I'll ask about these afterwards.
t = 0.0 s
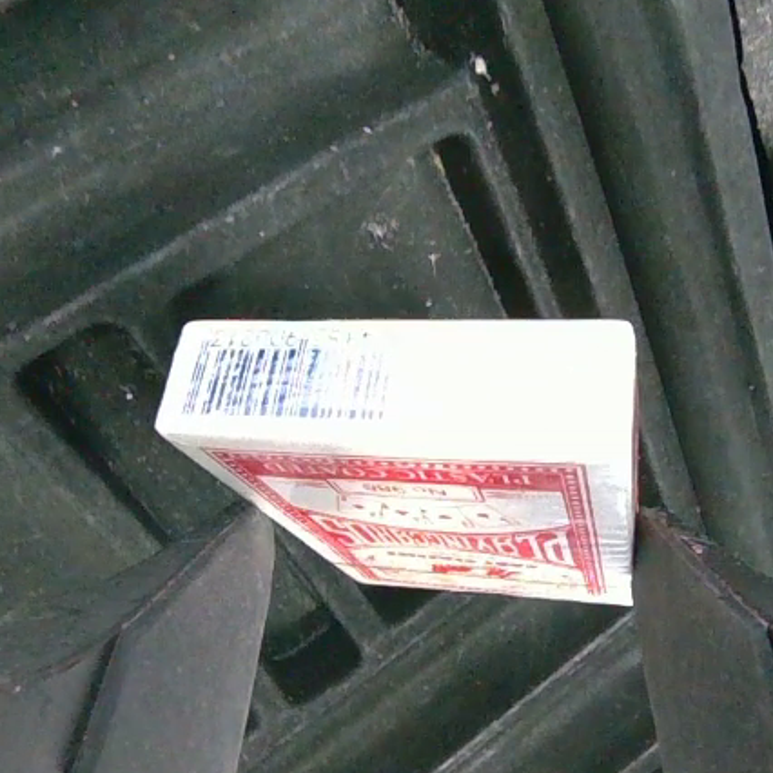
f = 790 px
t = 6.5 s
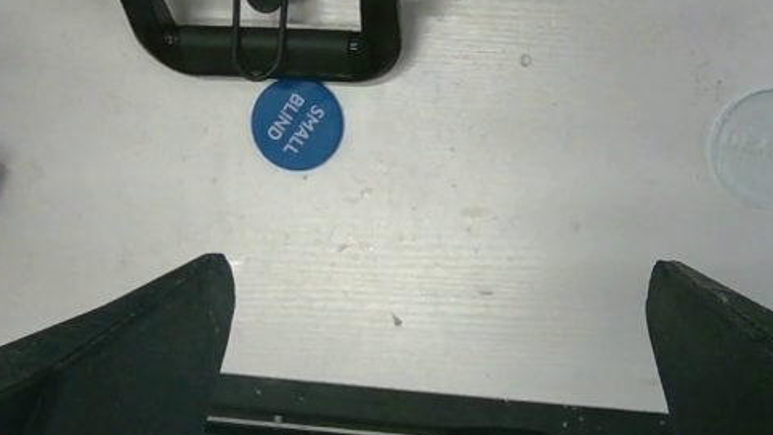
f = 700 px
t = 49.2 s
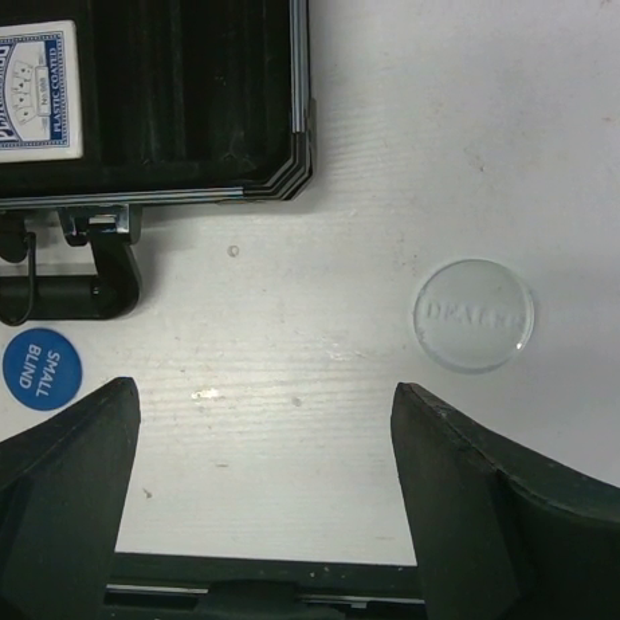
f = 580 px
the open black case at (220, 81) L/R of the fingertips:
left
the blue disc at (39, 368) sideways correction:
0.133m to the left
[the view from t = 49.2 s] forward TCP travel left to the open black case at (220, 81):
0.185m
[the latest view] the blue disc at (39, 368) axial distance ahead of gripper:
0.114m
